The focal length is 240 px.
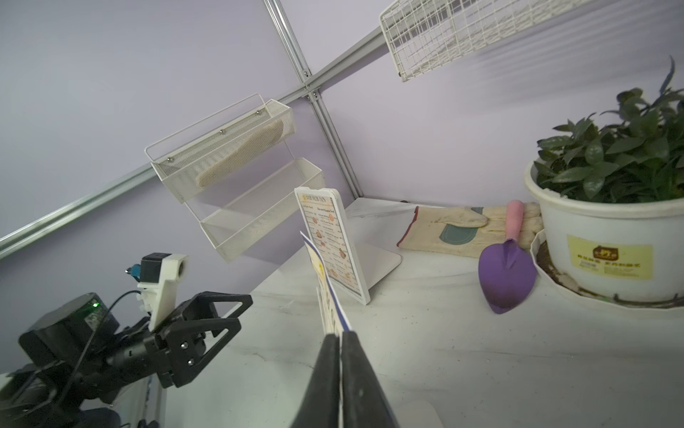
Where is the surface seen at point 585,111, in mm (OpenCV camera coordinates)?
(353, -130, 341)

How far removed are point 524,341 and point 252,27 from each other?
877 mm

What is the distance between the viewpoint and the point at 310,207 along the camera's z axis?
48.7 centimetres

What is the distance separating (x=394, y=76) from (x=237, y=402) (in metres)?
0.68

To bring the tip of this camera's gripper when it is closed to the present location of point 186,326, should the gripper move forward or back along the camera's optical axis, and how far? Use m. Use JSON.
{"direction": "forward", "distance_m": 0.196}

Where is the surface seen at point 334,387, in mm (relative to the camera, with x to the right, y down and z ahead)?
(-1, 47, 67)

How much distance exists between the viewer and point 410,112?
564 millimetres

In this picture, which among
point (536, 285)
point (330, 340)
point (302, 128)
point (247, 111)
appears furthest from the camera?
point (302, 128)

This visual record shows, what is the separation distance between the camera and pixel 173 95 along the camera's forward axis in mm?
596

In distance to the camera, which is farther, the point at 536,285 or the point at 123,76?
the point at 123,76

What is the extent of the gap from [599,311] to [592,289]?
2.4 cm

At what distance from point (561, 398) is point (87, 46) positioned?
955 mm

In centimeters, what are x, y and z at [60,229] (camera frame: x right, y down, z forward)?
(-59.6, 4.1, 51.3)

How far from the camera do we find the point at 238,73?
669mm

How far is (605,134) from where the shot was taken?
233 mm

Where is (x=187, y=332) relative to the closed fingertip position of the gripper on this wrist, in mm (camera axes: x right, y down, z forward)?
(-183, 88, 195)

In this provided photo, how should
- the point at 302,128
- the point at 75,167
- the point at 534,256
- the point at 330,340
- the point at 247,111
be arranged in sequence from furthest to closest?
the point at 302,128 → the point at 247,111 → the point at 75,167 → the point at 534,256 → the point at 330,340

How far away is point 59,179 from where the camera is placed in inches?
19.91

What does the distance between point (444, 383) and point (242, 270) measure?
0.60 meters

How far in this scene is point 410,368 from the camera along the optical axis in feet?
1.10

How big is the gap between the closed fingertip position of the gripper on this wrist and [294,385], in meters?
0.38

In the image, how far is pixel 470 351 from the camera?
0.32 metres

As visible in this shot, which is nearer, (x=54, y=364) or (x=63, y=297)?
(x=54, y=364)

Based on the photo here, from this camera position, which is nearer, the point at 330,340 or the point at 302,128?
the point at 330,340

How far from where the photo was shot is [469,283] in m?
0.40

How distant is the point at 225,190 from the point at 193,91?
249 mm

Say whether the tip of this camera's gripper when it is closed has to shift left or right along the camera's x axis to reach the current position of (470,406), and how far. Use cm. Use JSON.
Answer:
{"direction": "right", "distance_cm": 15.0}
